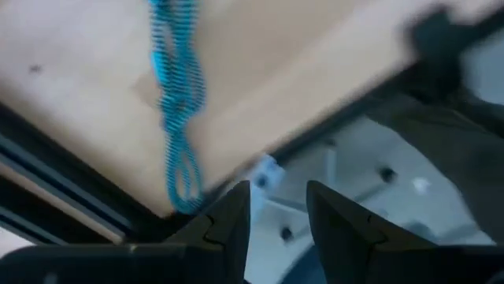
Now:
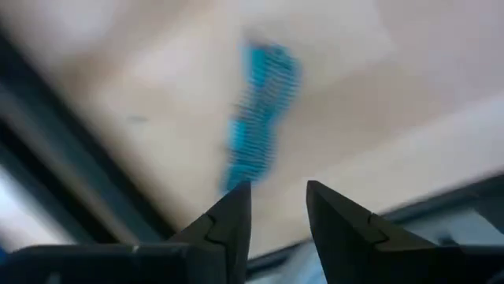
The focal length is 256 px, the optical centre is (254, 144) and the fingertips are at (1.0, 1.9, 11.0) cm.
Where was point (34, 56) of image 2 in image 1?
out of view
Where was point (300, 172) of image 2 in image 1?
[229, 99]
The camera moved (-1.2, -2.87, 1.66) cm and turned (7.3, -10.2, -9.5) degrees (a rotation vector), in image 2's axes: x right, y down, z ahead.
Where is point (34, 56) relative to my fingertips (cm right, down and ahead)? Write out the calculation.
In image 1: out of view, so can't triangulate
Depth by eye ≈ 15.8 cm
Right of the camera ≈ -13.8 cm
Down from the camera ≈ -5.5 cm
From the fingertips = (right, down, depth) − fingertips = (-13.8, -5.5, 15.8) − (1.0, 1.9, 11.0) = (-14.8, -7.4, 4.8) cm
Between the fingers? no
